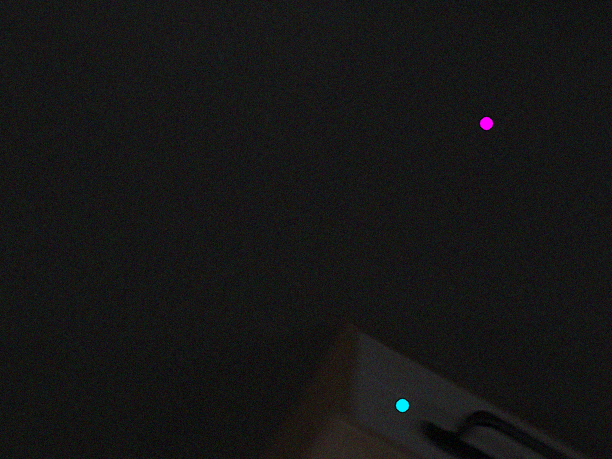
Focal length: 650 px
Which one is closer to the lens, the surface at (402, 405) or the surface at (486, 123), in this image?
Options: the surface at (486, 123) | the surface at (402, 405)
the surface at (402, 405)

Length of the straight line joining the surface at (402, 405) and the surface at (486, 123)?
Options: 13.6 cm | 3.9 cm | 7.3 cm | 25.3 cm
25.3 cm

